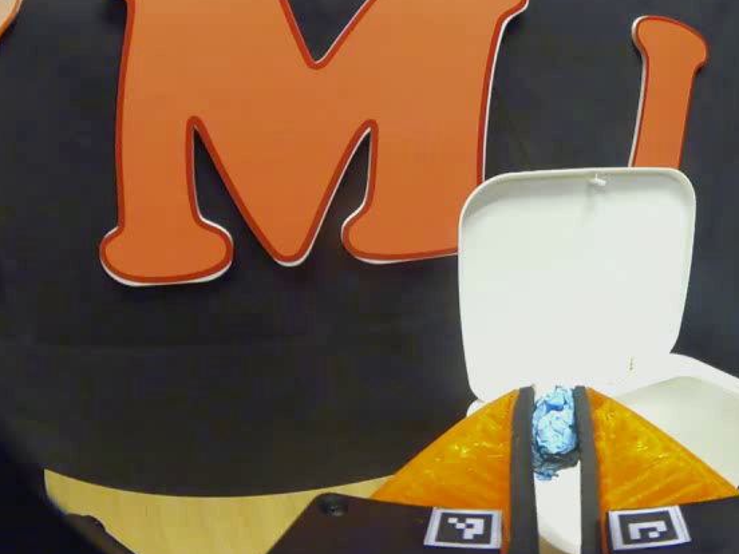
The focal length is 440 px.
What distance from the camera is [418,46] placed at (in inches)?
12.20

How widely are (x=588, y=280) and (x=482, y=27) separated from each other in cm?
27.0

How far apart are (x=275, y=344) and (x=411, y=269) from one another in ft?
0.500

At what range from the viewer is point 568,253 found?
270 mm

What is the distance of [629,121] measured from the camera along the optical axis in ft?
1.269

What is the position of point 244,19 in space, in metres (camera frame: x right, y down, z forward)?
(-0.120, -0.206, 0.270)

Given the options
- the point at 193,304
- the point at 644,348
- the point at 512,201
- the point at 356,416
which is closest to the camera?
the point at 512,201

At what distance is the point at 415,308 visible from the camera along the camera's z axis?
0.414 metres

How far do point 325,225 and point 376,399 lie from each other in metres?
0.218

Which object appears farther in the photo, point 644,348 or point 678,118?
point 678,118

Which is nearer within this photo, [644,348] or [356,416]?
[644,348]

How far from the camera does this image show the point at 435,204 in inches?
14.67

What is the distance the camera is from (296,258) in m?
0.362

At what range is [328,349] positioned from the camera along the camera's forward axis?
0.409 metres

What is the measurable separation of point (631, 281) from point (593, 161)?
0.635ft

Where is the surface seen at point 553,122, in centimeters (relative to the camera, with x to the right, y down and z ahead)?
(17.5, -17.4, 36.7)

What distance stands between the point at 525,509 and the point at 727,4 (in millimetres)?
787

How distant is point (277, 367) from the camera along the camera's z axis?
40.2cm

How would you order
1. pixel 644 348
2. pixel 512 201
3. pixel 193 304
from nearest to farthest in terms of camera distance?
pixel 512 201 < pixel 644 348 < pixel 193 304

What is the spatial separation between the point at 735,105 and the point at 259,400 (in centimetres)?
78.8

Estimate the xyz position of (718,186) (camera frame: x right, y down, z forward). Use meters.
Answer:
(0.503, -0.140, 0.460)

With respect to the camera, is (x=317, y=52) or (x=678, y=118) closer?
(x=317, y=52)

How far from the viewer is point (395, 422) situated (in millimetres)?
474
